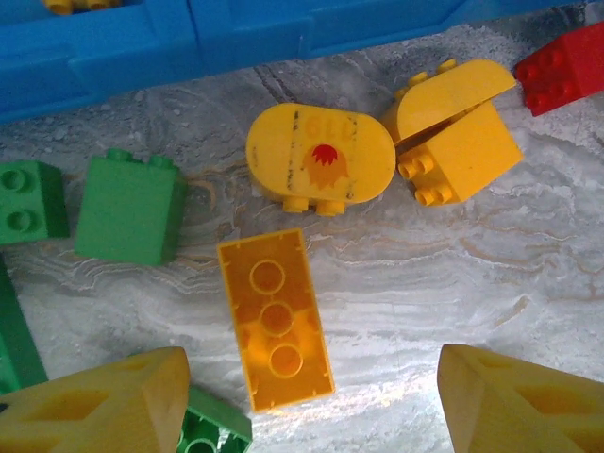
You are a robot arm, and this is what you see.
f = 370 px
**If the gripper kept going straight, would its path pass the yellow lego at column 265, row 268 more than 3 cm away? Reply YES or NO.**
NO

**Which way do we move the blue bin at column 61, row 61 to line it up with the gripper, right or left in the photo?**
Right

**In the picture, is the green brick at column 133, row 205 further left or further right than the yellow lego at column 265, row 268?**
Left

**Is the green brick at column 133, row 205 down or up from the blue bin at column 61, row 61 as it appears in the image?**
Down

